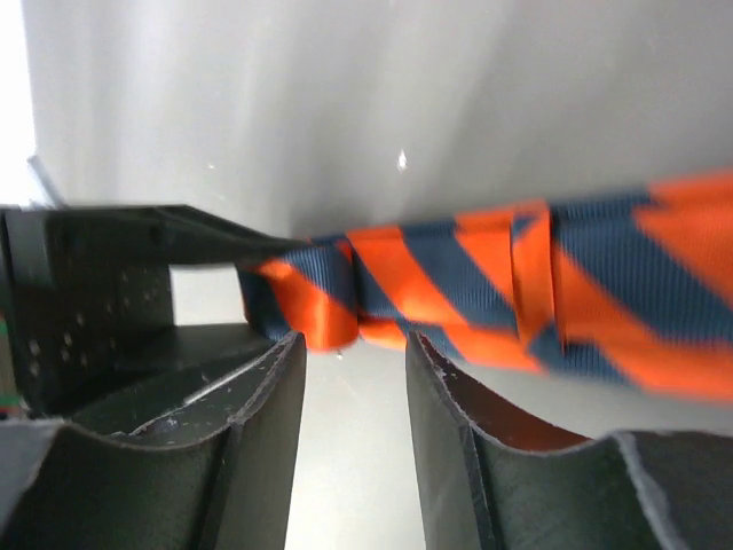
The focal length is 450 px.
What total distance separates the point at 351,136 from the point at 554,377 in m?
0.127

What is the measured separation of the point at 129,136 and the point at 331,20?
0.258 metres

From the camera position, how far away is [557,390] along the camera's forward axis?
15.4 cm

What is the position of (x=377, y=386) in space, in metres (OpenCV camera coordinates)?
(0.005, 0.053, 0.220)

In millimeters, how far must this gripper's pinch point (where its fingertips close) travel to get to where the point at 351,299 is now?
40

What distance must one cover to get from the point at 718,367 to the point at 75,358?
0.626 ft

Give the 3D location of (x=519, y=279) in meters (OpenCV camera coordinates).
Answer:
(0.047, 0.000, 0.137)

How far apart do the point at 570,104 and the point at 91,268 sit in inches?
6.08

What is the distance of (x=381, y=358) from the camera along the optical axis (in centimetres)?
21.3

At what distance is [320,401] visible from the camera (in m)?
0.256

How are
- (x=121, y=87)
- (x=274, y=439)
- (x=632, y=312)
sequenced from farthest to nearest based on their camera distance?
(x=121, y=87) > (x=632, y=312) > (x=274, y=439)

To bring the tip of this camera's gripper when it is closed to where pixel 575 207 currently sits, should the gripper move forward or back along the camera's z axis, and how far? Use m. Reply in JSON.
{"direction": "back", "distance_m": 0.020}

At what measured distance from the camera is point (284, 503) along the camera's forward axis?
0.105m

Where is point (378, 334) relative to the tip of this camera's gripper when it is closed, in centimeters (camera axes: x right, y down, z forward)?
(0.9, 0.4, 4.6)

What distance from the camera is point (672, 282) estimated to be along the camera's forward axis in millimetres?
110

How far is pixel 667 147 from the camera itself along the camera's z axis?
117 mm

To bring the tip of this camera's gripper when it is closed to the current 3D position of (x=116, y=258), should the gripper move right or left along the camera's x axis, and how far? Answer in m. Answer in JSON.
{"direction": "left", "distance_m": 0.079}

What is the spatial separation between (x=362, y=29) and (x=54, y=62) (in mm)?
463

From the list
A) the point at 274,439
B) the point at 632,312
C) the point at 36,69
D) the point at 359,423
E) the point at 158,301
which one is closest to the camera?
the point at 274,439

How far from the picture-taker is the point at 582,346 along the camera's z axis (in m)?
0.132

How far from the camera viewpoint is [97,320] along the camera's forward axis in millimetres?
163

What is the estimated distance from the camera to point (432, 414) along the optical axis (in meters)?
0.093

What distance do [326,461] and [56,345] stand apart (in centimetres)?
16.9

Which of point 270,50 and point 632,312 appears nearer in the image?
point 632,312

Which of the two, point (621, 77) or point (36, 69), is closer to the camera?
point (621, 77)

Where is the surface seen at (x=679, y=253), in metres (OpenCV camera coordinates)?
(0.077, -0.006, 0.108)

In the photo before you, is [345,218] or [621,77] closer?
[621,77]
